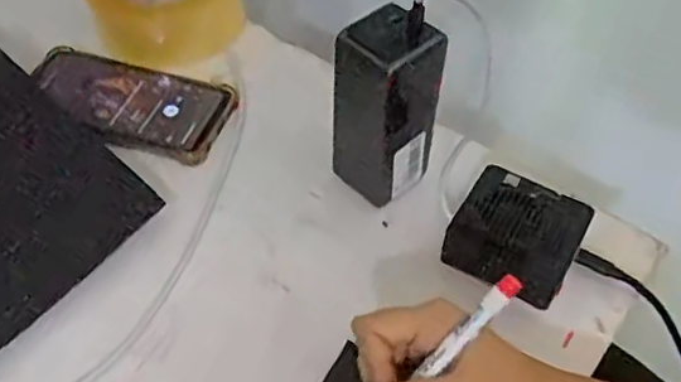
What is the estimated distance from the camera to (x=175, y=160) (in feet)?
1.726

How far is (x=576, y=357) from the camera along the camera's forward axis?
440mm

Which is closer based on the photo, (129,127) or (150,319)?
(150,319)

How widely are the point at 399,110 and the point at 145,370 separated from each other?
0.733 feet

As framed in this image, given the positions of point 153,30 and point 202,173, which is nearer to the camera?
point 202,173

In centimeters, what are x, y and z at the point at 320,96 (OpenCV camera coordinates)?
(-1.5, -7.2, 54.8)

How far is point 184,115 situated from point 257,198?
0.326 feet

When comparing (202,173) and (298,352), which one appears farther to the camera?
(202,173)

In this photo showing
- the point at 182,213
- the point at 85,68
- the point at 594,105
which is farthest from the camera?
the point at 594,105

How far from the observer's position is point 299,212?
499 mm

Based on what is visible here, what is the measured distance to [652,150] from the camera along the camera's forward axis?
2.200 ft

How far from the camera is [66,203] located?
1.610ft

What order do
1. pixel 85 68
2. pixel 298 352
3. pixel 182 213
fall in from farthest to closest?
1. pixel 85 68
2. pixel 182 213
3. pixel 298 352

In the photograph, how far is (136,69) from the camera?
22.74 inches

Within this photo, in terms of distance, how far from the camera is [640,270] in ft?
1.577

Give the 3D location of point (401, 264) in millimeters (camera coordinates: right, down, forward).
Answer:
(40, 48, 477)

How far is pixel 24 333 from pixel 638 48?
1.712ft

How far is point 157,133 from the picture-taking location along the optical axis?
54.0cm

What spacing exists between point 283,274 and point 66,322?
0.138m

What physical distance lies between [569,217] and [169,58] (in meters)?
0.354

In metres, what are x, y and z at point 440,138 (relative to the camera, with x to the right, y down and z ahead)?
(0.078, -0.041, 0.564)

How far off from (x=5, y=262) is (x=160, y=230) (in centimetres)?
9.9

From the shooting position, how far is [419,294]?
1.527 ft
